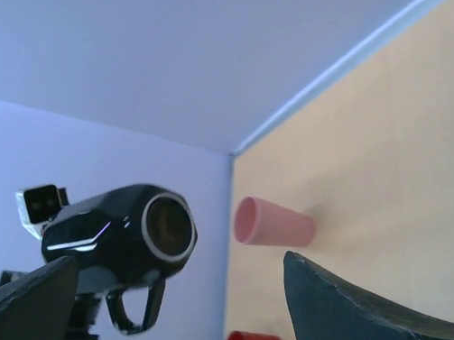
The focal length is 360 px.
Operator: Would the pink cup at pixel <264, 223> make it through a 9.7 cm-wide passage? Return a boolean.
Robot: True
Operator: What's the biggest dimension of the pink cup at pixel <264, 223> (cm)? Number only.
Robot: 14.3
